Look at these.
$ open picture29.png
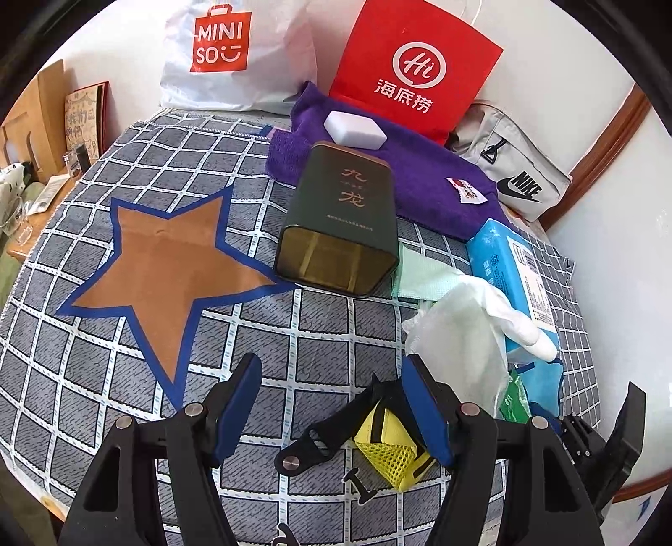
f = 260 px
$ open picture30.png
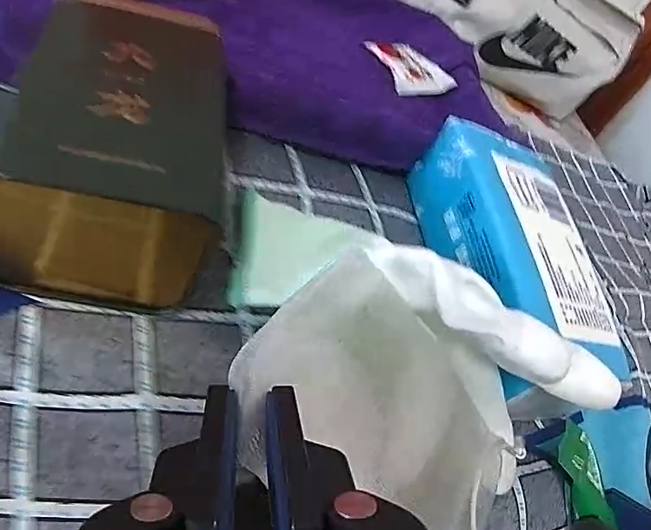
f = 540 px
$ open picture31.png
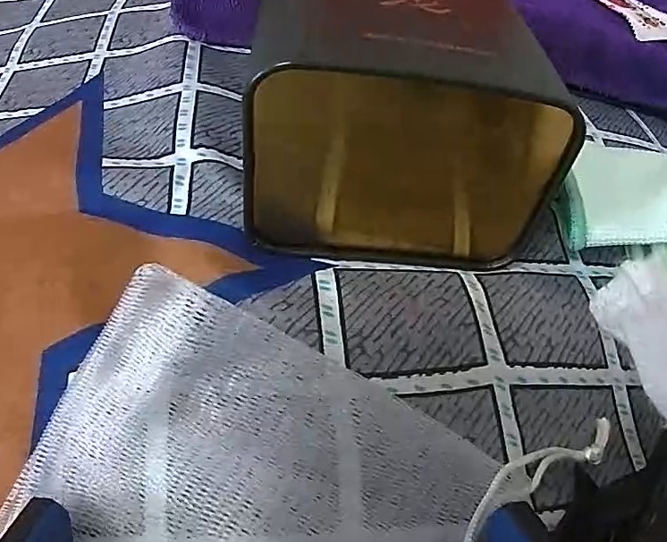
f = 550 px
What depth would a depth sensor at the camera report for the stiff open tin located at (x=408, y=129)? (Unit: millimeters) 122 millimetres
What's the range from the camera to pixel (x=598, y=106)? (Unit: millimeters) 240 millimetres
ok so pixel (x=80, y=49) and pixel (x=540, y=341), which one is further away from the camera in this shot pixel (x=80, y=49)
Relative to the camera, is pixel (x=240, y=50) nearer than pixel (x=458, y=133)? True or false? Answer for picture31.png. false
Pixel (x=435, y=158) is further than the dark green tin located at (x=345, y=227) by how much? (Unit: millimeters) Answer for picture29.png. 226 millimetres
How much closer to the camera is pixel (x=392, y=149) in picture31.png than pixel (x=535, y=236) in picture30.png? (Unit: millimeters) 135 millimetres
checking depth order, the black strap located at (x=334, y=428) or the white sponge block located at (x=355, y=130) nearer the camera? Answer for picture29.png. the black strap
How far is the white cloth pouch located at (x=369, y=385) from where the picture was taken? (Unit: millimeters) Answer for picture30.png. 165 millimetres
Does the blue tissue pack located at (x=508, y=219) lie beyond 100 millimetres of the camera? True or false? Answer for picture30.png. true
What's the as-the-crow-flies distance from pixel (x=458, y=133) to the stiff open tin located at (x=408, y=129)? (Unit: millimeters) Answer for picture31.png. 12 millimetres
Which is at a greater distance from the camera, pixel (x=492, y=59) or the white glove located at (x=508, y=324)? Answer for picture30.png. pixel (x=492, y=59)
